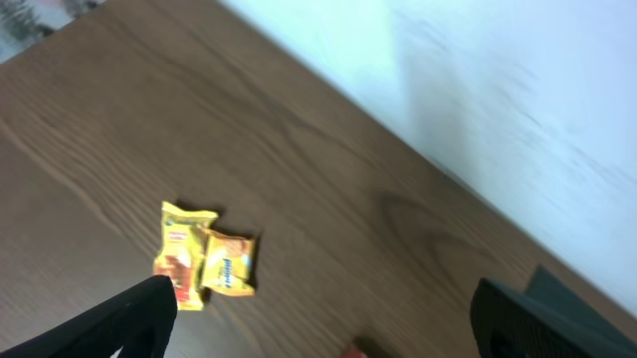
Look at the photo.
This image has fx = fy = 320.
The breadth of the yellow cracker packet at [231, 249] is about 2.0 in.
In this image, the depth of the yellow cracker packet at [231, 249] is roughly 15.1 in.
